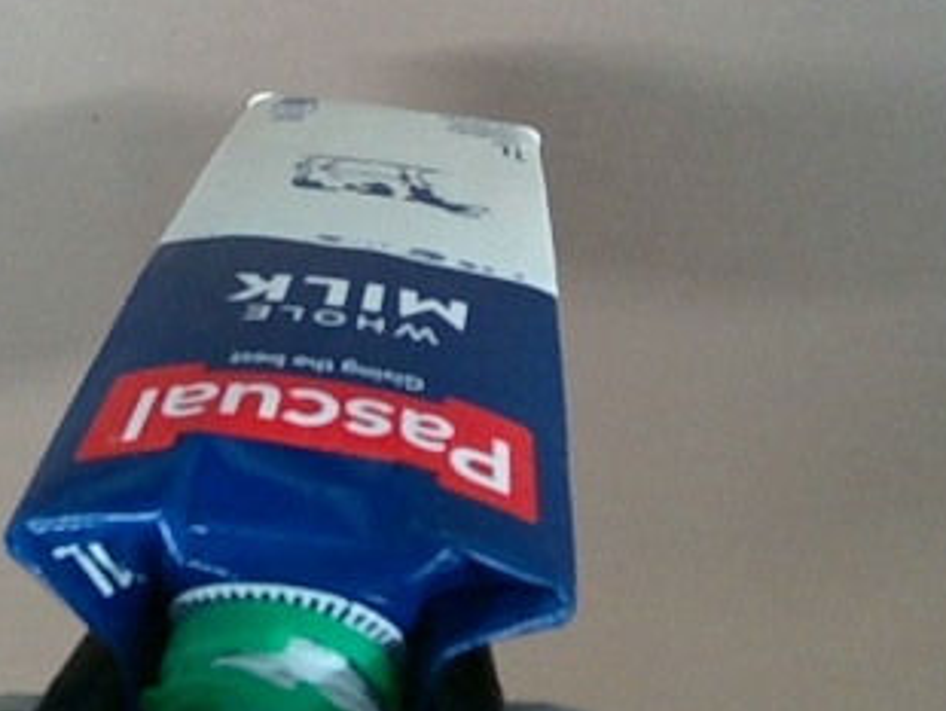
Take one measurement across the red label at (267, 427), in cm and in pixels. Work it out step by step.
Physical size: about 5.4 cm
Opposite edges: (105, 405), (531, 464)
Size in the image = sqrt((531 - 105)^2 + (464 - 405)^2) = 430 px
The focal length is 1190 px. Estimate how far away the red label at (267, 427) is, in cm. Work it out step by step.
Depth = focal length * physical size / size in the image = 1190 * 5.4 / 430 = 14.9 cm
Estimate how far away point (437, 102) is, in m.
0.420
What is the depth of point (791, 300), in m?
0.445
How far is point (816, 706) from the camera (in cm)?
50.3
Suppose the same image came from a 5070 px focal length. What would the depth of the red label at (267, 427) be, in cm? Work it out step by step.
Depth = focal length * physical size / size in the image = 5070 * 5.4 / 430 = 63.7 cm
